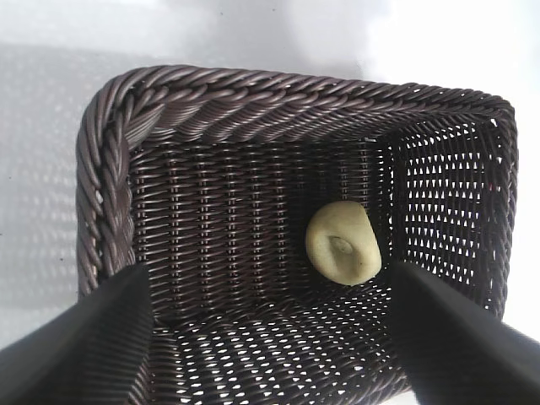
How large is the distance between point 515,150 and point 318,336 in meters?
0.187

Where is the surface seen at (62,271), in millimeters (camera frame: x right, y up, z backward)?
(-125, -47, -258)

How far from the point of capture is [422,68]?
391 mm

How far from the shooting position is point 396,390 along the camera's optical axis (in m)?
0.272

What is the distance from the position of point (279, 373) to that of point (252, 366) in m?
0.017

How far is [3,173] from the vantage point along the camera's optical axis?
239 mm

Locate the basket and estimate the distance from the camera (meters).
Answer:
(105, 177), 0.169 meters

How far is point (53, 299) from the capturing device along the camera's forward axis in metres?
0.257

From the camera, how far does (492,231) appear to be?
0.309m

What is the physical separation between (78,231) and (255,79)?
9.8cm

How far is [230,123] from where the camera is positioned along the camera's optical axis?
0.244m

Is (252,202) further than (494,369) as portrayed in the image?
Yes

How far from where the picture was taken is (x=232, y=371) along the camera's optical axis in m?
0.255

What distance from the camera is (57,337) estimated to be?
78 millimetres

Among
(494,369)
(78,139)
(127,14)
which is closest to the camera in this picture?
(494,369)

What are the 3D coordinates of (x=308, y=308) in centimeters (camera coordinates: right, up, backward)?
(2.4, -8.6, -32.0)

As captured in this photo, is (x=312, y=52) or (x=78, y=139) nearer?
(x=78, y=139)

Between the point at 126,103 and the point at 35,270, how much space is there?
136 millimetres
